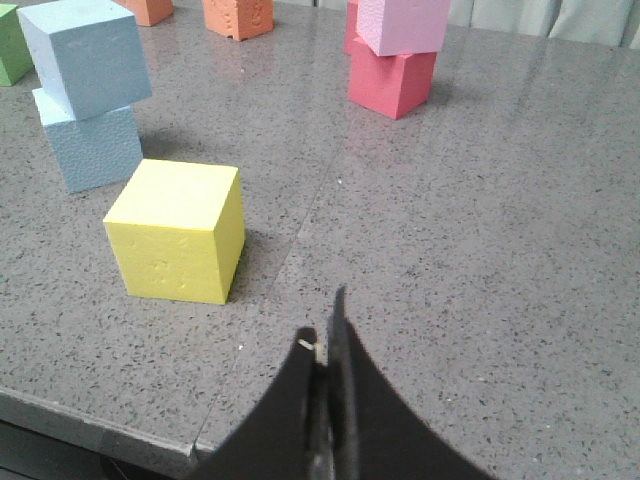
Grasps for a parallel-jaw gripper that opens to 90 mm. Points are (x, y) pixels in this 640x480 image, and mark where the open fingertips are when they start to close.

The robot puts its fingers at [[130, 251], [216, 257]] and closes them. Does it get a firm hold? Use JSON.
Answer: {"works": false, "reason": "too_narrow"}

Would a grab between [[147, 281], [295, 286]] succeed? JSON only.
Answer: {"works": false, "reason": "slips"}

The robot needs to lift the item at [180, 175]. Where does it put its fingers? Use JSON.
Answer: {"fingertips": [[107, 243], [250, 205]]}

